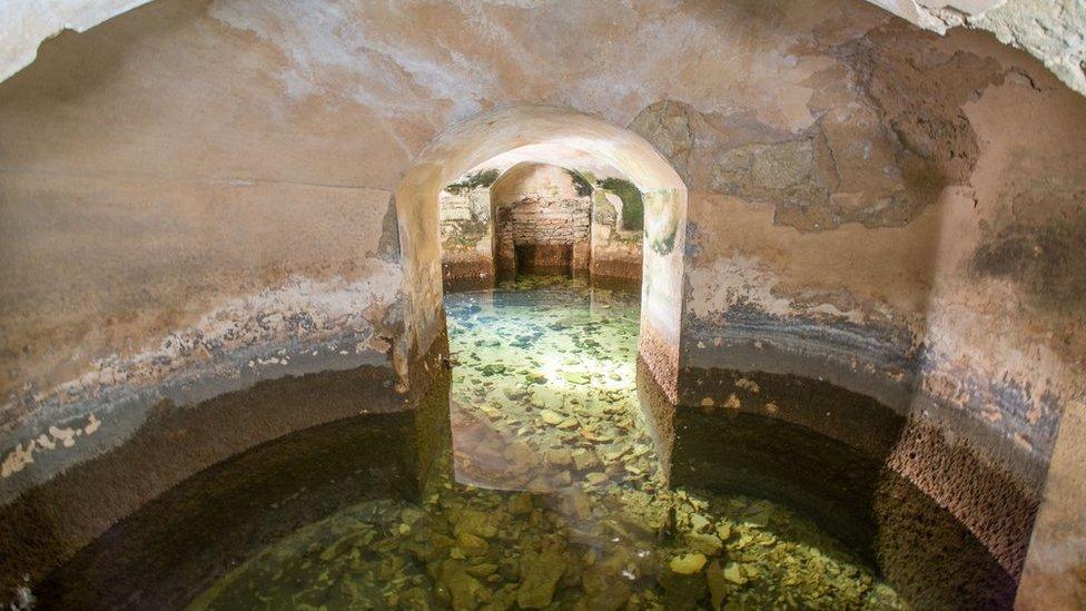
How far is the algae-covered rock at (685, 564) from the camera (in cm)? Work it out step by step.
Edges: (669, 566), (707, 559)
Actual size ≈ 18.1 cm
Size in the image = √((707 − 669)² + (566 − 559)²) = 39 px
Focal length ≈ 510 px
Depth = focal length × actual size ÷ size in the image = 510 × 18.1 ÷ 39 = 236.7 cm
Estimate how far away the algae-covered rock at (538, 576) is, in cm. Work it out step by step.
Edges: (542, 552), (542, 609)
Actual size ≈ 25.4 cm
Size in the image = 609 − 552 = 57 px
Depth = focal length × actual size ÷ size in the image = 510 × 25.4 ÷ 57 = 227.3 cm
